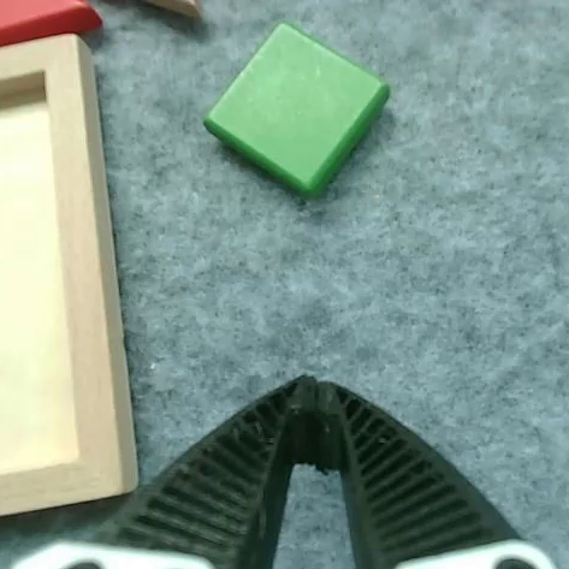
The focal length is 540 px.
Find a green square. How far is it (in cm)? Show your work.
Position in the image: (295, 107)
Edges: (256, 165), (337, 53)
Size in the image = sqrt((337 - 256)^2 + (165 - 53)^2) = 138 px
True size: about 3.6 cm
Depth = focal length * true size / size in the image = 540 * 3.6 / 138 = 14.1 cm
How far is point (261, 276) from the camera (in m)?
0.143
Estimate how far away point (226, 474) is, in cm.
9.2
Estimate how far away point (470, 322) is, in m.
0.138
